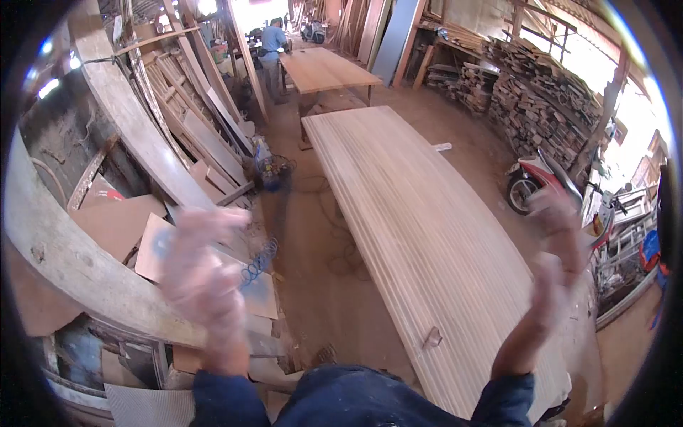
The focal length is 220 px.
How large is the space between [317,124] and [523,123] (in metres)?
2.528

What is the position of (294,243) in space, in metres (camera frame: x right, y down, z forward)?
(-0.363, 0.226, 1.661)

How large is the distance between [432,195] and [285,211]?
1.278m

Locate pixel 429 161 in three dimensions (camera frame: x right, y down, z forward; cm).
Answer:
(51.5, -30.8, 118.1)

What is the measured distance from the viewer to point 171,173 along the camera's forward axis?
826 mm

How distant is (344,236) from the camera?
1742 mm

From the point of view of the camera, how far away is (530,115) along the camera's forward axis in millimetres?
1678

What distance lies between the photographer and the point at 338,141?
1.270m

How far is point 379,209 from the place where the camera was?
0.977 metres

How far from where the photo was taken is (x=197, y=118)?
1503 mm

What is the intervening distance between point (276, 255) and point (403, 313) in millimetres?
1088

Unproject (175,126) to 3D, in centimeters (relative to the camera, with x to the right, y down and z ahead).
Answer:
(-121.2, -64.3, 115.1)

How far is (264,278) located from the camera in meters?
1.430

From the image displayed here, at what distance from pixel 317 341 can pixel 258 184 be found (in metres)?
1.538

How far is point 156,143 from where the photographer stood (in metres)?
0.741

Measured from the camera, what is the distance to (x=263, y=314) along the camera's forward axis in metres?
1.274
